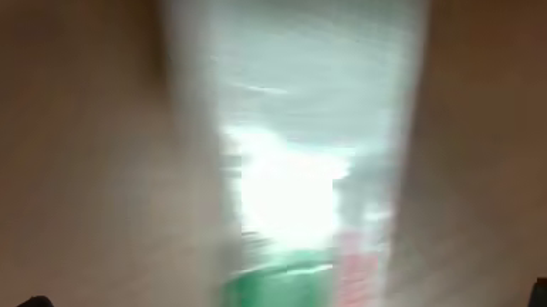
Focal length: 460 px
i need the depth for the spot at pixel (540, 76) 124 millimeters.
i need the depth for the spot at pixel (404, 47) 119 millimeters.
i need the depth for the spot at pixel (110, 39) 122 millimeters.
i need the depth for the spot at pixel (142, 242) 151 millimeters.
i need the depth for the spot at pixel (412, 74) 125 millimeters.
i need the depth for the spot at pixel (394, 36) 118 millimeters.
